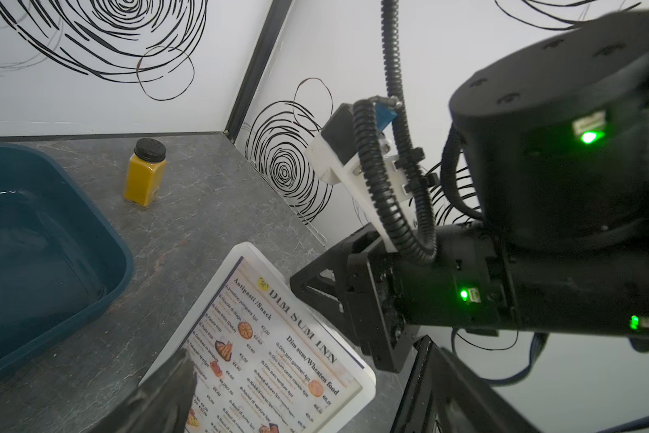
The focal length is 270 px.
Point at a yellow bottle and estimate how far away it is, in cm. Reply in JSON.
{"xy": [147, 161], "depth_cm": 42.2}
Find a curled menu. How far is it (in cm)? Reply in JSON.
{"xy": [284, 382], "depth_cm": 23.9}
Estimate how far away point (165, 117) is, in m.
0.647
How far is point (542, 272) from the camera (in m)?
0.119
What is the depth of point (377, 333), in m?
0.150
